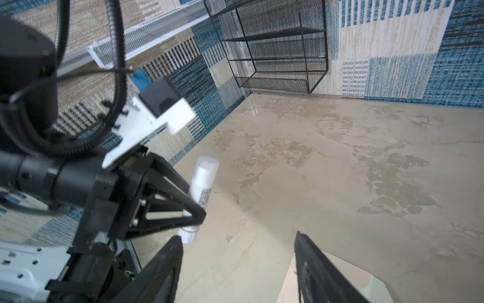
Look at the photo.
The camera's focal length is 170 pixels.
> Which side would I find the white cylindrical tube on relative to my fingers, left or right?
Left!
